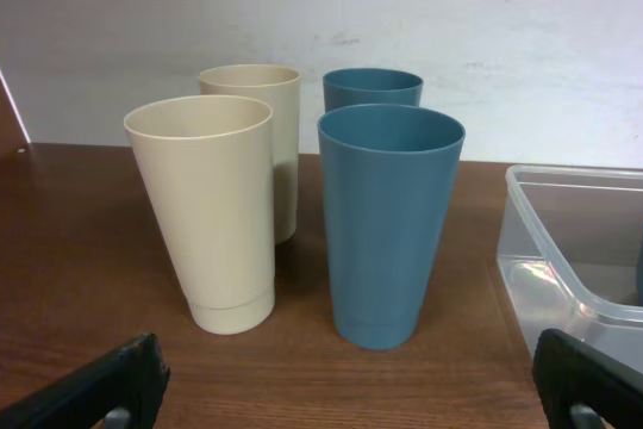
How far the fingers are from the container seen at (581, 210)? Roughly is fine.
Approximately 0.35 m
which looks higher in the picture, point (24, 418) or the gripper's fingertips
The gripper's fingertips
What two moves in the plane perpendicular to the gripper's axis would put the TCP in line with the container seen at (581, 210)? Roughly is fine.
Right: 0.22 m, then down: 0.08 m
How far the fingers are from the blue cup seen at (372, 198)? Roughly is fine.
Approximately 0.13 m
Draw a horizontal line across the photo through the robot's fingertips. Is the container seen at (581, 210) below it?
No
